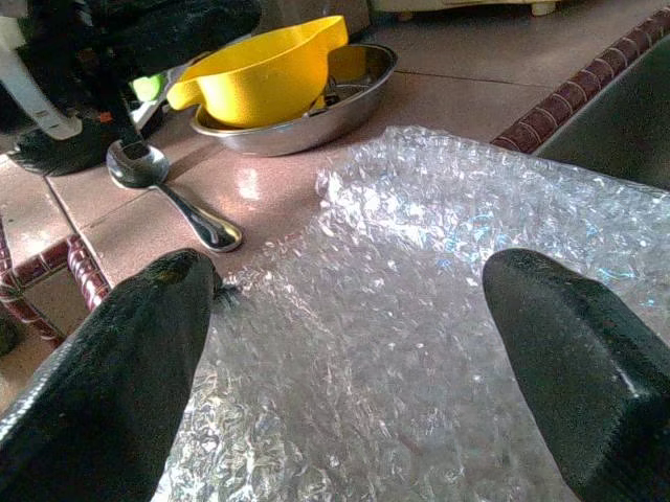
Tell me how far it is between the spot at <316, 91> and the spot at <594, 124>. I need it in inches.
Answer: 7.7 in.
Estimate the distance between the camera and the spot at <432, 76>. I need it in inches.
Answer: 13.4 in.
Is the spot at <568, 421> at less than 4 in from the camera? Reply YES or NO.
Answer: YES.
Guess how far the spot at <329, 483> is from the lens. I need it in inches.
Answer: 4.0 in.
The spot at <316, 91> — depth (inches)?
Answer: 12.5 in.
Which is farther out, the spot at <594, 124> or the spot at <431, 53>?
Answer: The spot at <431, 53>.
